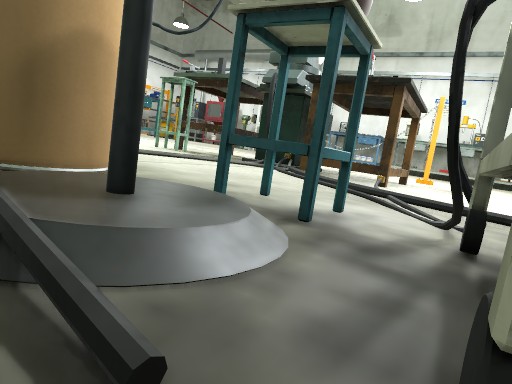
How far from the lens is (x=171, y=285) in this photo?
0.31 m

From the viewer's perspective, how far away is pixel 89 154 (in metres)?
0.86

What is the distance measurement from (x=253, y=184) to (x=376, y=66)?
9486mm

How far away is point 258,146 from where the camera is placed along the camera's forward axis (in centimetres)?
73.1

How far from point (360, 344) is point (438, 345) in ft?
0.22

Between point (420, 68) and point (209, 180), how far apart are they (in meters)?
9.44

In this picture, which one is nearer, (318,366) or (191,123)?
(318,366)

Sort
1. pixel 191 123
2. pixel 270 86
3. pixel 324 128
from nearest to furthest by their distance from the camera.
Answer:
1. pixel 324 128
2. pixel 270 86
3. pixel 191 123

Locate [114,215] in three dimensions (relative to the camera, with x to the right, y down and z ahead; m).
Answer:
(-0.154, 0.026, 0.378)

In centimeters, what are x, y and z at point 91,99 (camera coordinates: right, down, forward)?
(-39.6, -22.3, 83.6)

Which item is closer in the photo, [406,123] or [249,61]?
[406,123]

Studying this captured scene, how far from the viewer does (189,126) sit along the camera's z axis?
2997mm

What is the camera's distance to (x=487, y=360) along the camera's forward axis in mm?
136

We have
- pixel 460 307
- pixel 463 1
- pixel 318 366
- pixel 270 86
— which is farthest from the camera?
pixel 463 1

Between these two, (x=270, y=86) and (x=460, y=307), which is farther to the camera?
(x=270, y=86)

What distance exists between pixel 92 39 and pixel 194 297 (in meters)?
0.76

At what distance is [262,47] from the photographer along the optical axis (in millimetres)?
11225

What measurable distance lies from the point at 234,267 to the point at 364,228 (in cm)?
43.1

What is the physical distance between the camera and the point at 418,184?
3.60 metres

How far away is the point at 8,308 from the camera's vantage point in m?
0.23

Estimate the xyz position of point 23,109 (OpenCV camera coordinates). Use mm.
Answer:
(-495, -176, 740)

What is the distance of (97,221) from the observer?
0.34m

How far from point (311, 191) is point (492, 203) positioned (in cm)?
212.0
